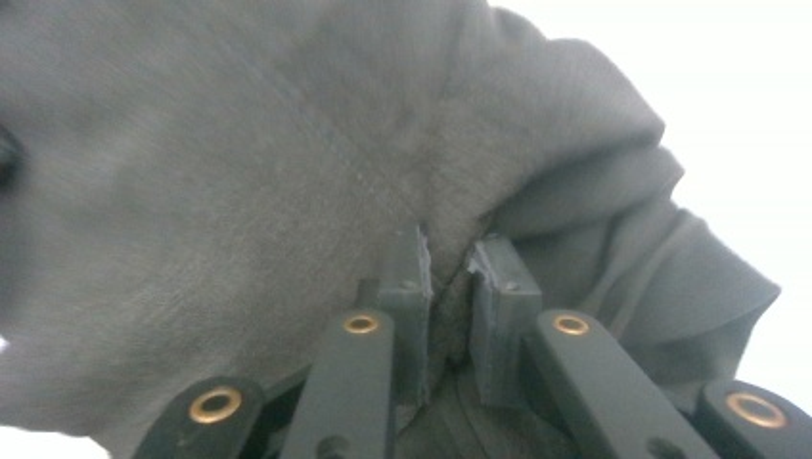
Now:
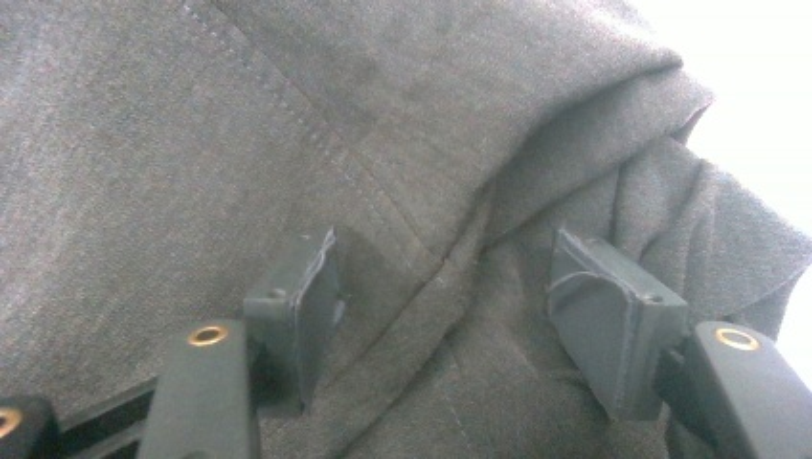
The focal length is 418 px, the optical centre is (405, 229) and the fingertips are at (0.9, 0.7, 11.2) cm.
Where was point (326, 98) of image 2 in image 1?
[370, 143]
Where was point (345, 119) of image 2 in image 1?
[387, 159]
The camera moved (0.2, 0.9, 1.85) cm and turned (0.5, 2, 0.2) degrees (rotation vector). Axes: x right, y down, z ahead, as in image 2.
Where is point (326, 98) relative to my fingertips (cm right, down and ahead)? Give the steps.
Same point in image 1: (370, 143)
Lens distortion: small
Without the rotation = (370, 143) rotated by (-0.5, -2, -0.2) degrees = (355, 147)
Shift in y = 147 - 98 = 49 px
Pixels from centre = 147 - 229 = -82 px
Depth = (focal length * move down - pixels from centre * move ahead) / shift = (418 * 0.9 - (-82) * 1.85) / 49 = (376.2 - (-151.7)) / 49 = 527.9 / 49 = 10.8 cm
Right of the camera = (x - centre x) * depth / focal length = (326 - 405) * 10.8 / 418 = -2.0 cm
Down from the camera = (y - centre y) * depth / focal length = (98 - 229) * 10.8 / 418 = -3.4 cm
Offset = (right, down, depth) - fingertips = (-2.0, -3.4, 10.8) - (0.9, 0.7, 11.2) = (-2.9, -4.1, -0.4) cm
Between the fingers? no
